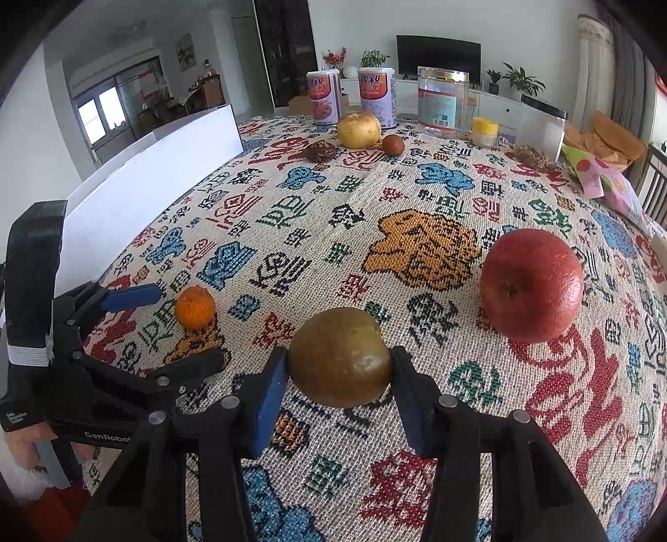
**Figure out the depth difference between the dark wrinkled fruit at [321, 152] and the closer brown-green kiwi at [340, 362]
Reply in plain English.**
The difference in camera distance, the dark wrinkled fruit at [321, 152] minus the brown-green kiwi at [340, 362], is 20.4 centimetres.

**How much distance separates the camera from the small brown fruit at [393, 145]? Reply in plain English.**
From where the picture was taken, the small brown fruit at [393, 145] is about 29.4 centimetres away.

**what is distance of the yellow pear at [359, 129] to the camera
Reply in plain English.**
The range from the camera to the yellow pear at [359, 129] is 30.5 centimetres.

**How far back from the lens is the red apple at [532, 286]? Reply in plain English.**
The estimated depth of the red apple at [532, 286] from the camera is 9.8 centimetres.

**From this vantage point, how far off is the yellow-lidded pot at [485, 131]? Reply in plain English.**
Seen from the camera, the yellow-lidded pot at [485, 131] lies at a depth of 31.2 centimetres.

